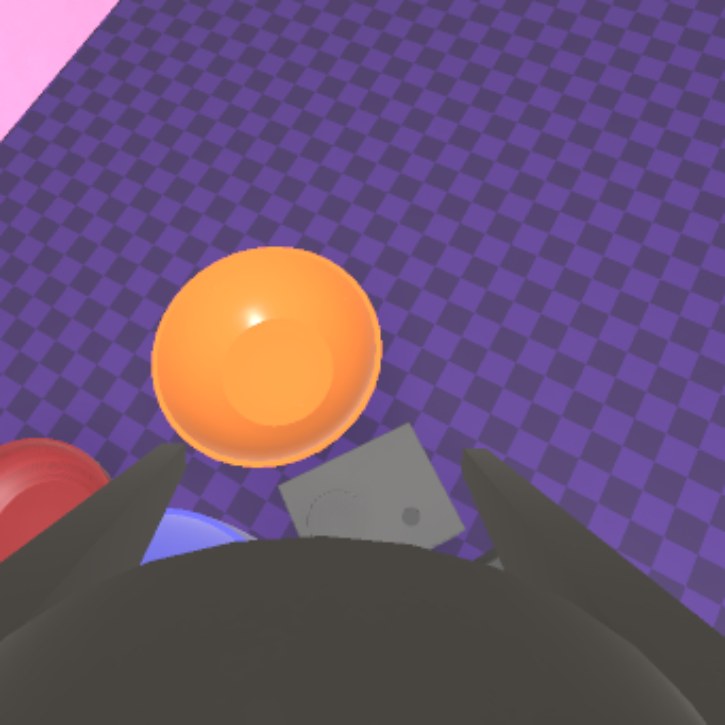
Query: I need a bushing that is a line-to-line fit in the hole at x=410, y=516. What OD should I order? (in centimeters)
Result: Approximately 0.8 cm
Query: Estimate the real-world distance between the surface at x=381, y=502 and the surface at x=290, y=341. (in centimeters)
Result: Approximately 13.1 cm
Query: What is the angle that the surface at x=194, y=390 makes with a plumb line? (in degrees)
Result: Approximately 40 degrees
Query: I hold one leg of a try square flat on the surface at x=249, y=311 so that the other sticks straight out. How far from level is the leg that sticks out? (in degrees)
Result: Approximately 51 degrees
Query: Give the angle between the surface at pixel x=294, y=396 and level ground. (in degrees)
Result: Approximately 0 degrees
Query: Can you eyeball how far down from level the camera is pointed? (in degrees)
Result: Approximately 71 degrees
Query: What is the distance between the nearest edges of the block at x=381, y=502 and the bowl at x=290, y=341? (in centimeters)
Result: Approximately 1.1 cm
